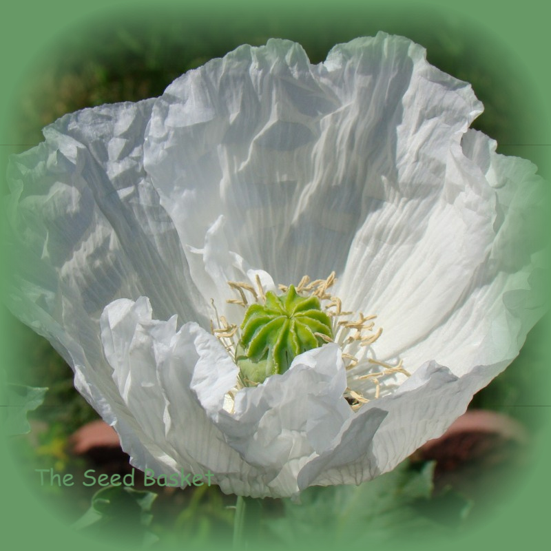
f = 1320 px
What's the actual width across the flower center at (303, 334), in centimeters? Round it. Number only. 4
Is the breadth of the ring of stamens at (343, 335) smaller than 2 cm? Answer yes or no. no
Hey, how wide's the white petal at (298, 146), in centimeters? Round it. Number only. 6
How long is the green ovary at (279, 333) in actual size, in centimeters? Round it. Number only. 2
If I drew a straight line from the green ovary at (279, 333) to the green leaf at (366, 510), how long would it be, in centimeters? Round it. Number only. 6
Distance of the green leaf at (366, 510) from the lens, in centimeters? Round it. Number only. 27
